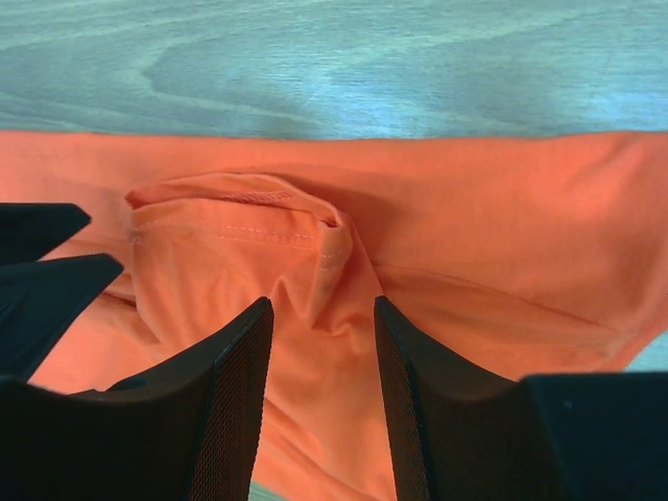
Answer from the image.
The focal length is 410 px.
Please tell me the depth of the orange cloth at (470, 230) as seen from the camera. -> about 167mm
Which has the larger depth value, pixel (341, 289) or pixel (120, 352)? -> pixel (120, 352)
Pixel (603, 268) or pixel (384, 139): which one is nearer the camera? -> pixel (603, 268)
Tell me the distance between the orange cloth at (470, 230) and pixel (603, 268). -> about 49mm
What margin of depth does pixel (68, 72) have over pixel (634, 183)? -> about 96mm
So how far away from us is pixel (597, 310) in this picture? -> about 153mm
